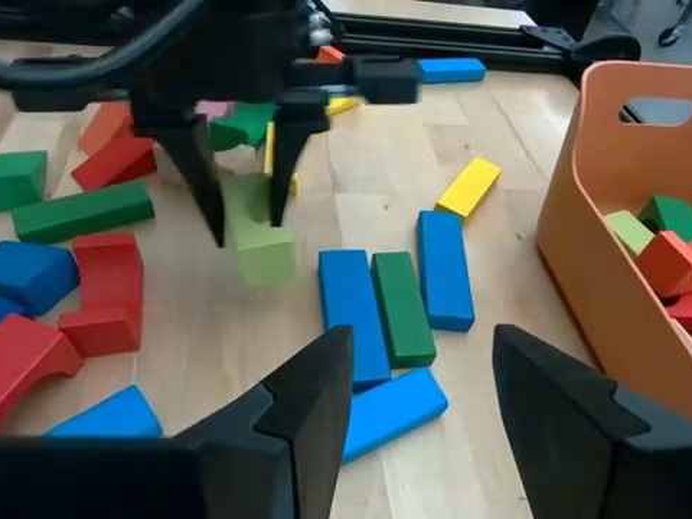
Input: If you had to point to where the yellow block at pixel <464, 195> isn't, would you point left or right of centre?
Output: Left
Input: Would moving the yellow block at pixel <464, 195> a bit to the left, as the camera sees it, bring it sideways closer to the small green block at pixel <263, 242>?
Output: Yes
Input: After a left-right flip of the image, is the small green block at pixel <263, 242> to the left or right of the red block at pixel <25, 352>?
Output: Left
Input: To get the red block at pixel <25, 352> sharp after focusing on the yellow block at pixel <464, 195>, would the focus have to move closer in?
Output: Yes
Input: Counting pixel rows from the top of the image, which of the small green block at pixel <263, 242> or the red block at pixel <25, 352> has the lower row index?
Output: The small green block
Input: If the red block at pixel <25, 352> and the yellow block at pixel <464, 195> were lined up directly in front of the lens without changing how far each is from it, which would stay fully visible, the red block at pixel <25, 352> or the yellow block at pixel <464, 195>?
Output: The red block
